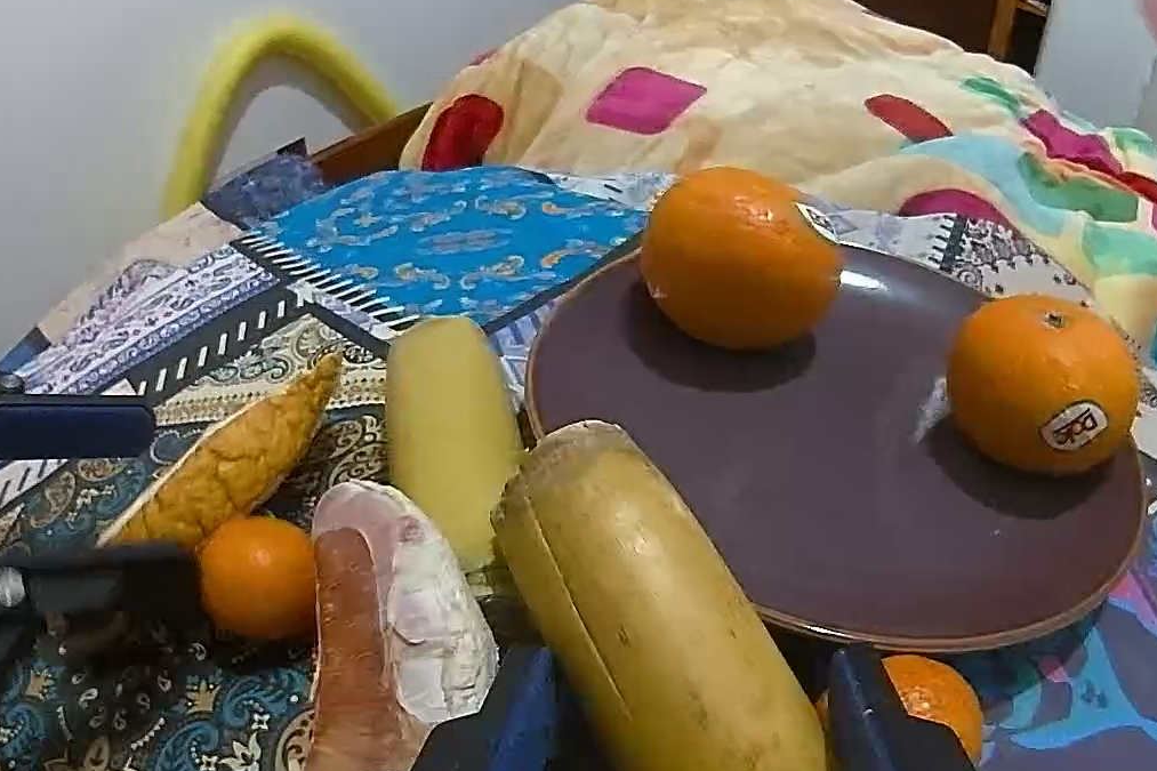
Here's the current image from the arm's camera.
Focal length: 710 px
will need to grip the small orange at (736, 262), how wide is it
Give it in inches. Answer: 2.2 inches
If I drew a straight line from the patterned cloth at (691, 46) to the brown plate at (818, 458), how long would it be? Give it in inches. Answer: 22.5 inches
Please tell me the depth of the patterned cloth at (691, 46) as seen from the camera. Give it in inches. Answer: 23.2 inches
